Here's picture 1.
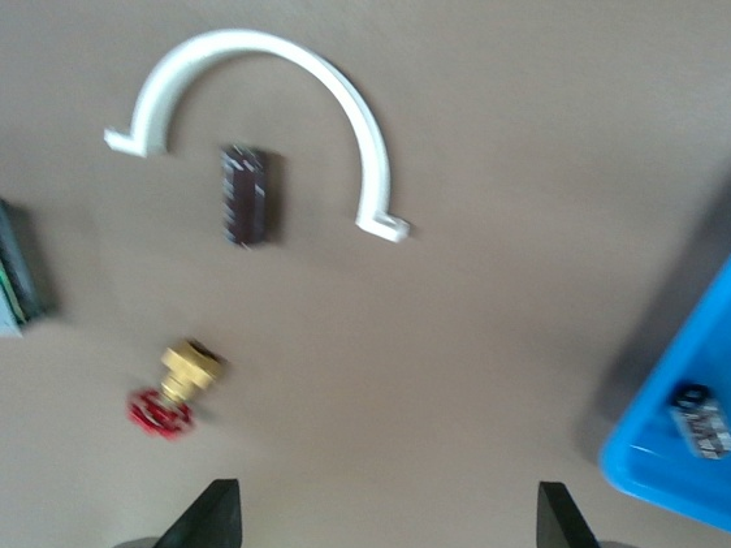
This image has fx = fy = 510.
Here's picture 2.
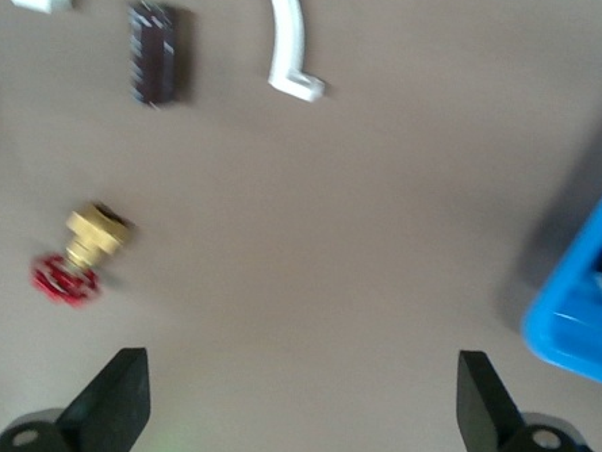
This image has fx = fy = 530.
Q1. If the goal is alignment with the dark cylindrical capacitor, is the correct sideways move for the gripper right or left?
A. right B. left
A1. B

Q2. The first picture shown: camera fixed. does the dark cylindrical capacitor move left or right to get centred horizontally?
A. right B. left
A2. A

